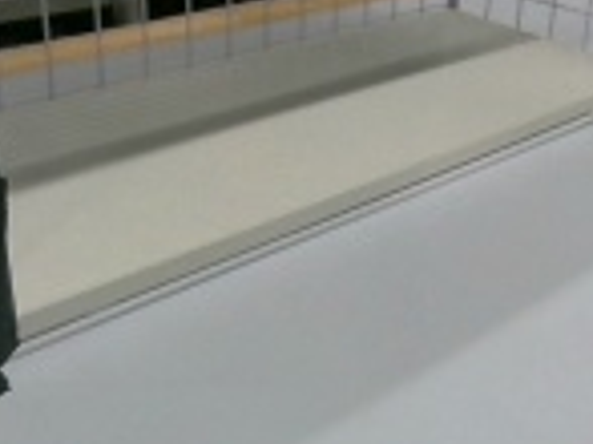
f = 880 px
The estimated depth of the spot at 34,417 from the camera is 10 inches.
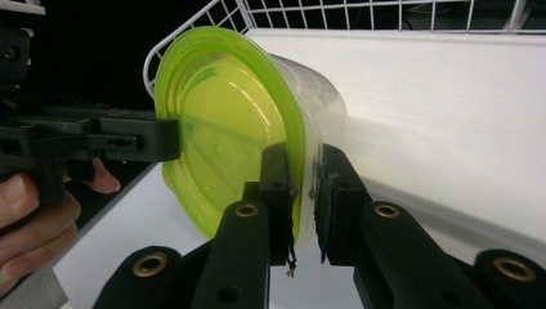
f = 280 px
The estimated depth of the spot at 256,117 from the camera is 5 inches.
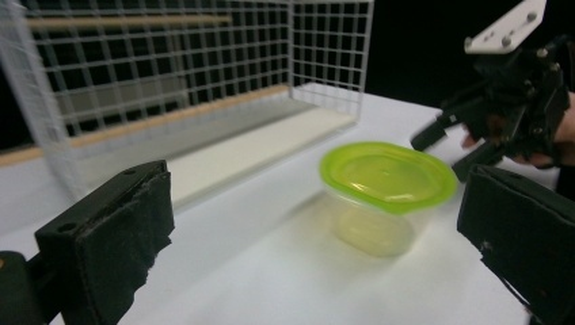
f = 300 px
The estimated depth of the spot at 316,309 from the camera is 8 inches.
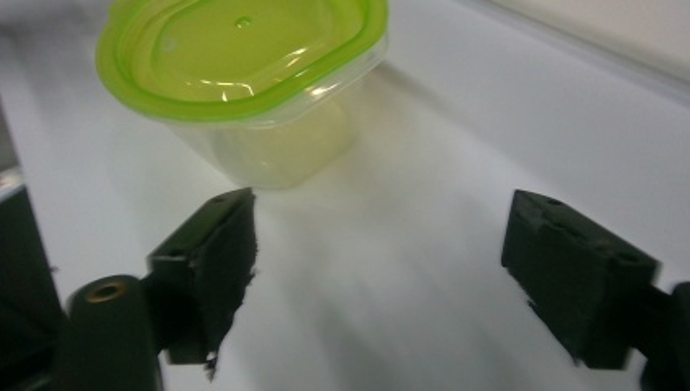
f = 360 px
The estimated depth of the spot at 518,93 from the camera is 7 inches.
